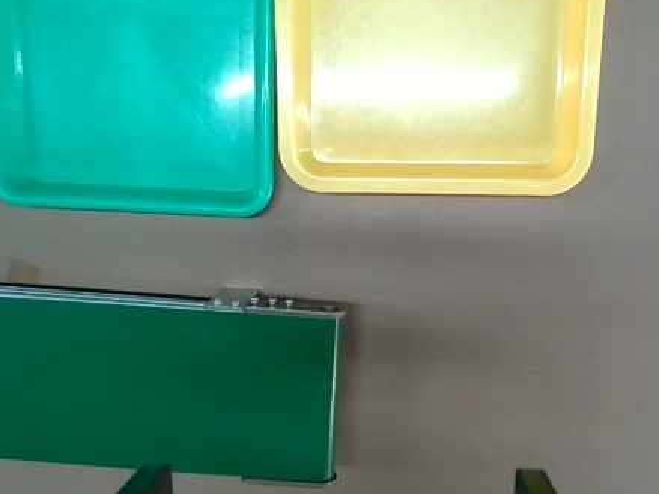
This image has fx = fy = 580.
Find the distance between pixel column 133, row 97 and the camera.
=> Roughly 53.6 cm.
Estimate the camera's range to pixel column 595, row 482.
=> Its depth is about 54.6 cm.
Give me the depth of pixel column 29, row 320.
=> Estimated at 50.6 cm.
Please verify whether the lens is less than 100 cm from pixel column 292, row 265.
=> yes
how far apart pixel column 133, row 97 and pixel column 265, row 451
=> Approximately 33.1 cm.
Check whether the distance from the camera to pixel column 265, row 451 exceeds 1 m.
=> no
